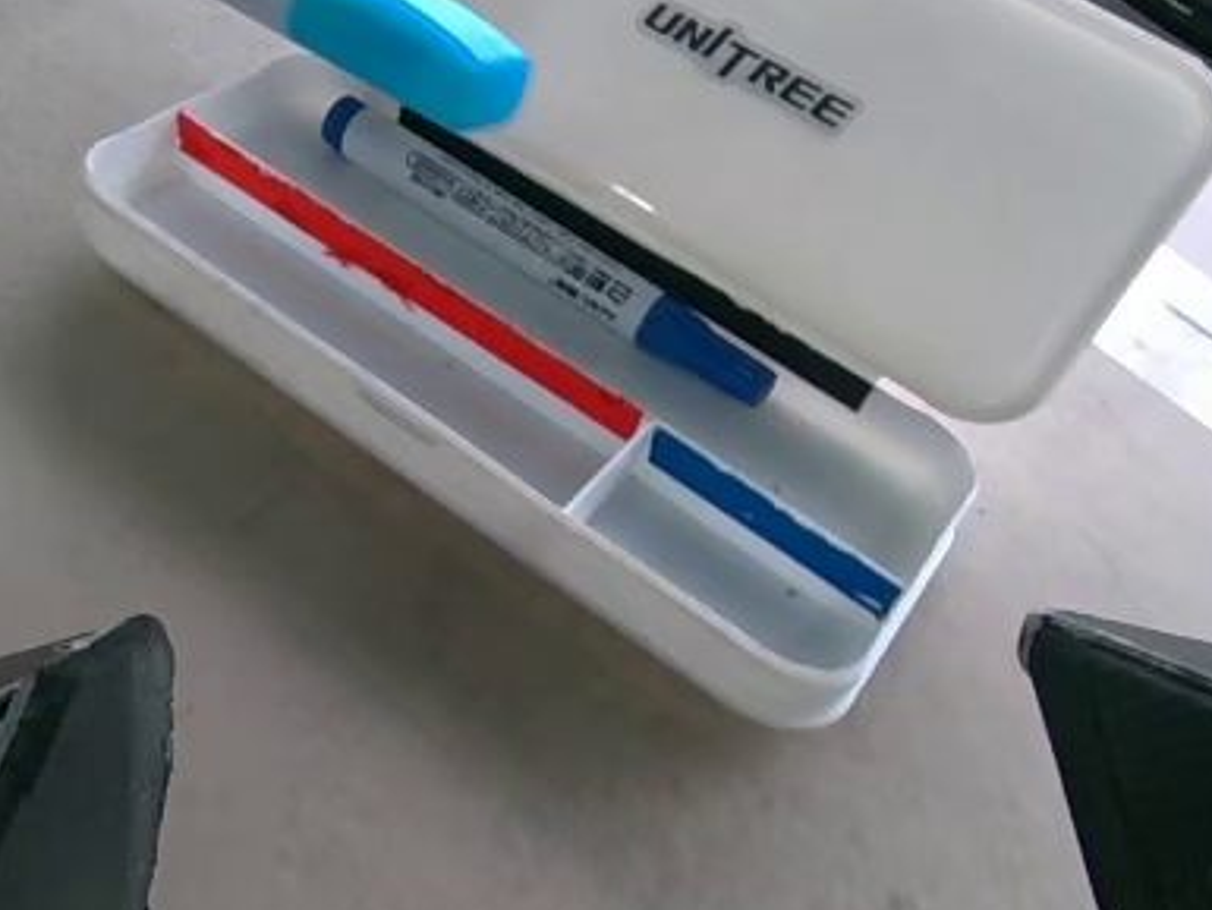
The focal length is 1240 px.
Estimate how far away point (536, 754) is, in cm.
22.0
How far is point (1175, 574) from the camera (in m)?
0.275
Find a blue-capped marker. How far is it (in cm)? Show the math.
Position in the image: (369, 140)
Edge pixels: (329, 116), (766, 392)
Apparent size = √((766 − 329)² + (392 − 116)²) = 517 px
Real size ≈ 12.7 cm
Depth = focal length × real size / apparent size = 1240 × 12.7 / 517 = 30.5 cm
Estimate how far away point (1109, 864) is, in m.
0.088
